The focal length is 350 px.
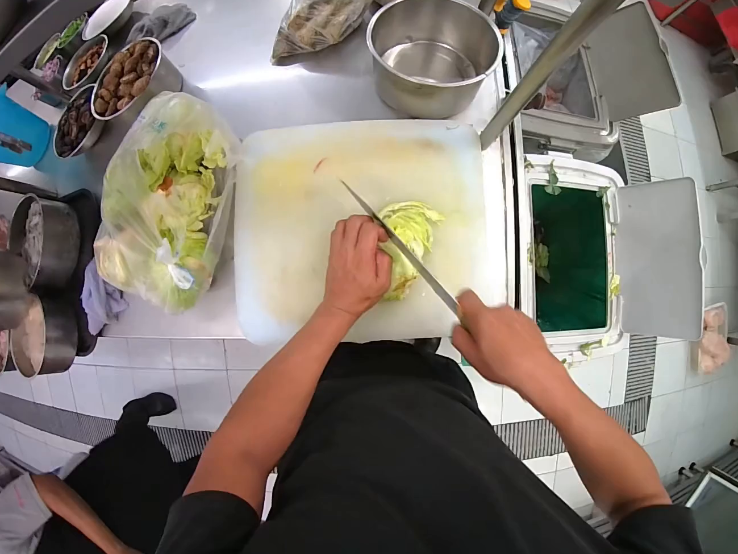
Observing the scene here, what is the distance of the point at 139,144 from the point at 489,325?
0.512m

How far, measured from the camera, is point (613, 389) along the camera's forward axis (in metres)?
1.355

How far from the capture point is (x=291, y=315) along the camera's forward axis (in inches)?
20.85

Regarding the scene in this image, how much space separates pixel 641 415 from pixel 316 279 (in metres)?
1.859

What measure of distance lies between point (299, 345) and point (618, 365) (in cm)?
164.7

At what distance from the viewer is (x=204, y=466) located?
0.278 metres

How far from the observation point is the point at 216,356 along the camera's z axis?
145.3 centimetres

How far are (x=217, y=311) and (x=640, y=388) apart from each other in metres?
1.879

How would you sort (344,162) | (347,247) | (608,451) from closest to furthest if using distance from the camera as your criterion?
(608,451) → (347,247) → (344,162)

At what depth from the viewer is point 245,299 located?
0.531m

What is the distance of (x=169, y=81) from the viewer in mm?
515

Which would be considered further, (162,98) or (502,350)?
(162,98)

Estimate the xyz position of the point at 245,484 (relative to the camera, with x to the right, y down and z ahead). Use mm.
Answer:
(-121, 186, 269)

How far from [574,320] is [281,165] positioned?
80.8 centimetres

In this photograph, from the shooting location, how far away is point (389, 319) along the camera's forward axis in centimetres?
53.6

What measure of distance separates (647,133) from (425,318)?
6.180 ft

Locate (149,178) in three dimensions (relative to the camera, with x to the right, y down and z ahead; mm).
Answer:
(-348, -160, 457)

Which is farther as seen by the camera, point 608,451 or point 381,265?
point 381,265

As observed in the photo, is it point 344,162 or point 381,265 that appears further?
point 344,162

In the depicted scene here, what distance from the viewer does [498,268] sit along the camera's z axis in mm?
530

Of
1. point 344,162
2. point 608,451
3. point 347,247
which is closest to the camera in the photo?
point 608,451

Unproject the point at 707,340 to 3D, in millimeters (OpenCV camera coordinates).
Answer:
(1807, 297, 1198)

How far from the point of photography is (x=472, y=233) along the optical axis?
516 mm
